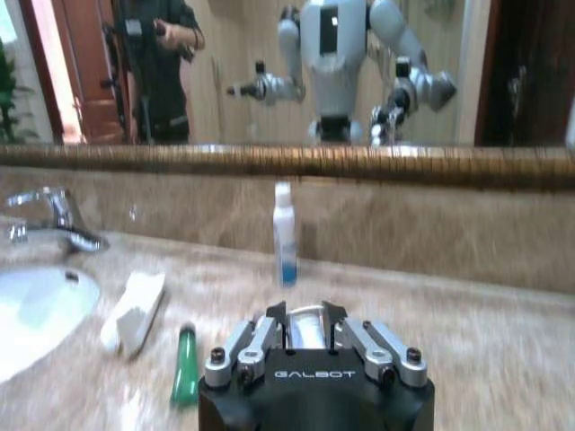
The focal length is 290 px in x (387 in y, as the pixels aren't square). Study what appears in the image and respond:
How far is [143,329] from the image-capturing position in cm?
43.9

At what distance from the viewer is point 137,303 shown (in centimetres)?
47.2

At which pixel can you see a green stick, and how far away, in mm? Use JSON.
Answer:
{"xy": [185, 364], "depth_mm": 382}

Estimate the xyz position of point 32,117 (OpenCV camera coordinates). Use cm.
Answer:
(-131.6, -40.2, 149.3)

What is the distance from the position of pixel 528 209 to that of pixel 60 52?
8.961 feet

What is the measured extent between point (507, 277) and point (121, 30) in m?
1.78

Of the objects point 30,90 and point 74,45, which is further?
point 74,45

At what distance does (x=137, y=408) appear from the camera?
14.12 inches

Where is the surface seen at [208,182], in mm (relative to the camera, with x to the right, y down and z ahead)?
(-173, -63, 630)

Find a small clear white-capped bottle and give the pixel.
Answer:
(285, 232)

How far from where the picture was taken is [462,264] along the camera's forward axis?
49.6 cm

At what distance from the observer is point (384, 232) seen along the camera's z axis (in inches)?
20.78

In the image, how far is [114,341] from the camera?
1.364 ft

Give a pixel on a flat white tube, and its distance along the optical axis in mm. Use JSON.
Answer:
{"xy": [135, 310], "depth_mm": 424}

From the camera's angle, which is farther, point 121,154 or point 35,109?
point 35,109

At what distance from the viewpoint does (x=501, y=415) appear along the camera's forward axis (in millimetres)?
321

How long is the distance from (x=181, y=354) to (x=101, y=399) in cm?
10.4

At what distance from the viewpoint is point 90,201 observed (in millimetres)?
771

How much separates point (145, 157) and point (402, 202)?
1.785 ft

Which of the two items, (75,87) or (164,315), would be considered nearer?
(164,315)
